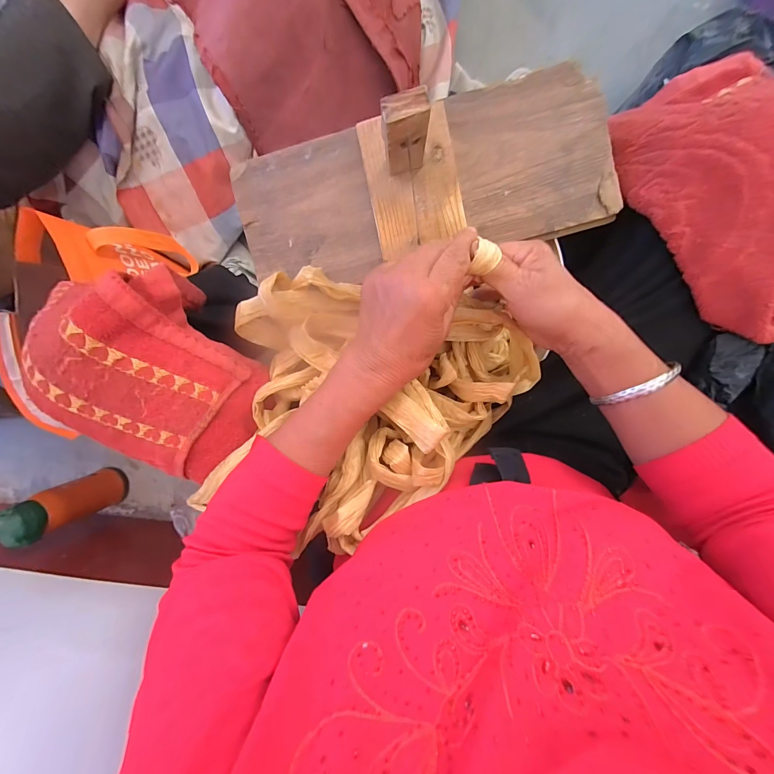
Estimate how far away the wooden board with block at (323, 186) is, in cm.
30.4
